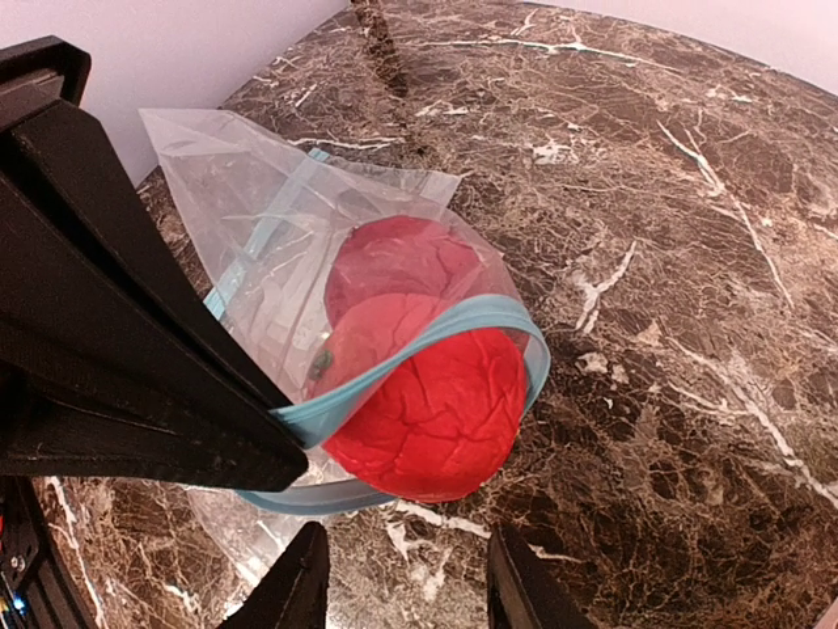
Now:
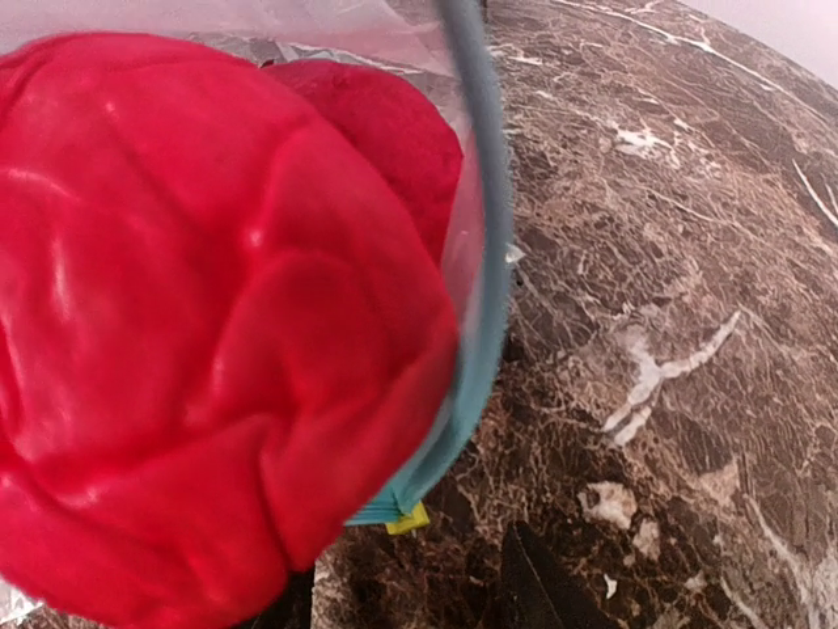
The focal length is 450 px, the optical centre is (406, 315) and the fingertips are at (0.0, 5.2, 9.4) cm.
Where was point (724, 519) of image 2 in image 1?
[658, 352]
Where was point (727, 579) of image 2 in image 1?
[672, 382]
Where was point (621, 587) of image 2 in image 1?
[615, 401]
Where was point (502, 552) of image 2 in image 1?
[549, 403]
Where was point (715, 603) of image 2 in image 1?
[670, 395]
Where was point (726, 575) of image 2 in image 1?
[670, 380]
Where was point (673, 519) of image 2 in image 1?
[629, 360]
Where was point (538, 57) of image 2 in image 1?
[463, 105]
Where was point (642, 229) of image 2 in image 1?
[564, 213]
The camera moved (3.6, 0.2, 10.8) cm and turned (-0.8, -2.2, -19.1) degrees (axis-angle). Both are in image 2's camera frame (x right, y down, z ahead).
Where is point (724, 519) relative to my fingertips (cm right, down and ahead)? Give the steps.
In image 1: (658, 352)
Lens distortion: too large to triangulate
Estimated depth ~ 9.5 cm
Right of the camera ~ 8.9 cm
Down from the camera ~ 5.7 cm
Offset = (right, down, depth) - fingertips = (8.9, 5.7, 9.5) - (0.0, 5.2, 9.4) = (8.9, 0.5, 0.1) cm
If I closed now, would that point be between the fingertips? no
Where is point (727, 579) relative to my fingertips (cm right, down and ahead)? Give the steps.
In image 1: (672, 382)
Lens distortion: too large to triangulate
Estimated depth ~ 8.6 cm
Right of the camera ~ 8.7 cm
Down from the camera ~ 7.2 cm
Offset = (right, down, depth) - fingertips = (8.7, 7.2, 8.6) - (0.0, 5.2, 9.4) = (8.7, 2.0, -0.8) cm
If I closed now, would that point be between the fingertips? no
